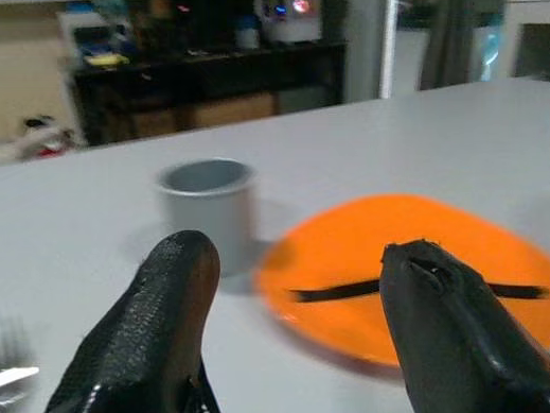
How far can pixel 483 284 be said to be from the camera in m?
0.07

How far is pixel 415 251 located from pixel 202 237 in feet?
0.15

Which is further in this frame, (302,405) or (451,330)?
(302,405)

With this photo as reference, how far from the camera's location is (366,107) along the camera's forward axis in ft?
2.97

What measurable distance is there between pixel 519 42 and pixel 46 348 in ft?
4.91

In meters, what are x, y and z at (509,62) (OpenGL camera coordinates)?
(0.725, 0.447, -1.365)

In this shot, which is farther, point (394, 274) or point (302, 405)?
point (302, 405)

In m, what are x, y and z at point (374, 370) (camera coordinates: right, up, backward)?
(0.061, -0.100, -0.264)

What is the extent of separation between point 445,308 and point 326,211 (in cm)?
34.9

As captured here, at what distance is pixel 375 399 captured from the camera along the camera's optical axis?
24.4cm

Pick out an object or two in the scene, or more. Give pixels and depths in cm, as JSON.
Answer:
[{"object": "grey cup", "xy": [206, 202], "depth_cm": 32.5}]

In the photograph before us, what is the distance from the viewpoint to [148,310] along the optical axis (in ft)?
0.22

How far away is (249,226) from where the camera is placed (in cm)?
35.5

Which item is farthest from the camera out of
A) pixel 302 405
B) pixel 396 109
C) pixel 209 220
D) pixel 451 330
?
pixel 396 109

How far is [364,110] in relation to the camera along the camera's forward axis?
2.910 feet

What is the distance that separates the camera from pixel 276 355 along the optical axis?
27.9cm

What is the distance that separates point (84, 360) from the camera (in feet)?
0.20

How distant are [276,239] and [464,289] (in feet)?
1.12
